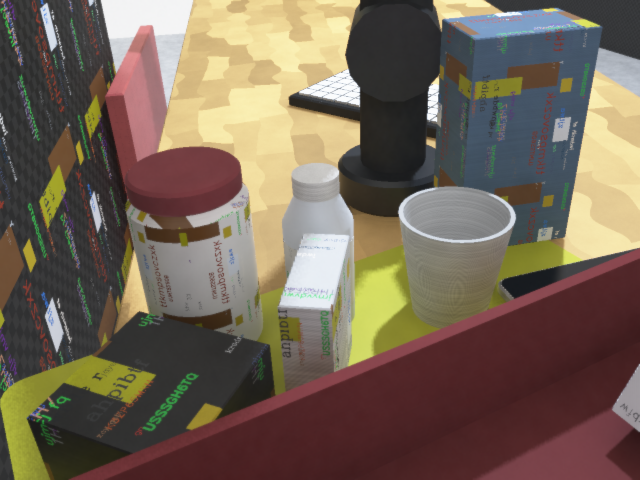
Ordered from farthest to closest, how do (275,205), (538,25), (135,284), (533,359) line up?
1. (275,205)
2. (135,284)
3. (538,25)
4. (533,359)

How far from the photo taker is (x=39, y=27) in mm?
1137

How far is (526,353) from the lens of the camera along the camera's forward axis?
14.44 inches

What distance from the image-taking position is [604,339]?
1.317 feet

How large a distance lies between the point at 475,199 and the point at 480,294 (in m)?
0.069

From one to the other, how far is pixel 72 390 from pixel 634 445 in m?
0.301

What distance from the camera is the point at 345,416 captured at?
31.6cm

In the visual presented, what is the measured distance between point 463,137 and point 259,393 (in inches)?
9.53

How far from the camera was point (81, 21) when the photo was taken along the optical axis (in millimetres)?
1428

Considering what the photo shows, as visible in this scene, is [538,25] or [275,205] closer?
[538,25]

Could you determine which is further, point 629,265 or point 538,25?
point 538,25

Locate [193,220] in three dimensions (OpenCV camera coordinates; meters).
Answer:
(-0.071, -0.011, 0.368)

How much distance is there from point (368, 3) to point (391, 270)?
0.693 ft

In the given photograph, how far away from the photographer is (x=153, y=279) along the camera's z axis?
15.44 inches

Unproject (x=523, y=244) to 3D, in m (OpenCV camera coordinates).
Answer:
(0.166, 0.004, 0.535)

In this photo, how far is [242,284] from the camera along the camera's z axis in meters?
0.405

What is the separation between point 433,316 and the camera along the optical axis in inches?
17.50

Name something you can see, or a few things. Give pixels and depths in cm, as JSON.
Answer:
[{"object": "jar", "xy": [195, 239], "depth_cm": 37.1}]
